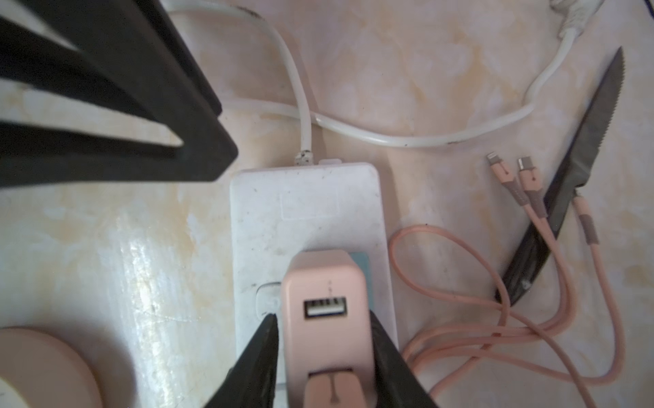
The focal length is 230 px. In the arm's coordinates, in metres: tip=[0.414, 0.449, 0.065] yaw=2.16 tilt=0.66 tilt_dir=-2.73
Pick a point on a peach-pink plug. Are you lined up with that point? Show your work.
Peach-pink plug: at (324, 283)
Spot straight below the gripper: (320, 326)
Offset right in the image ≈ -0.002 m
Offset up in the image ≈ 0.020 m
Image right, in the arm's axes = (cos(yaw), sin(yaw)) = (cos(2.16), sin(2.16)) = (-0.556, 0.831)
Image up, in the arm's axes = (-sin(yaw), cos(yaw)) = (-0.831, -0.556)
Move = offset right × image right + offset up × image up = -0.002 × (-0.556, 0.831) + 0.020 × (-0.831, -0.556) = (-0.016, -0.013) m
New position = tip + move = (0.414, 0.449) + (-0.016, -0.013) = (0.398, 0.436) m
Length of the move = √((-0.016)² + (-0.013)²) = 0.021 m
Lined up (within 0.02 m)? 0.021 ≥ 0.02, so no
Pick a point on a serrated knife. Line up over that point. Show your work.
Serrated knife: at (579, 152)
Spot straight below the gripper: (320, 326)
Offset right in the image ≈ 0.193 m
Offset up in the image ≈ 0.093 m
Image right, in the arm's axes = (cos(yaw), sin(yaw)) = (cos(2.16), sin(2.16)) = (-0.556, 0.831)
Image up, in the arm's axes = (-sin(yaw), cos(yaw)) = (-0.831, -0.556)
Move = offset right × image right + offset up × image up = 0.193 × (-0.556, 0.831) + 0.093 × (-0.831, -0.556) = (-0.185, 0.109) m
New position = tip + move = (0.414, 0.449) + (-0.185, 0.109) = (0.229, 0.558) m
Length of the move = √((-0.185)² + 0.109²) = 0.215 m
Lined up already (within 0.02 m)? 0.215 ≥ 0.02, so no
